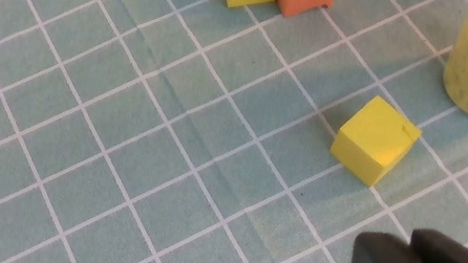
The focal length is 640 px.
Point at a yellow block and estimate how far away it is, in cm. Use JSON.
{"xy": [378, 136], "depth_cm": 38.2}
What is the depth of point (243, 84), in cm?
44.2
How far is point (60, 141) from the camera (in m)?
0.432
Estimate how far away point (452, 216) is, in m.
0.395
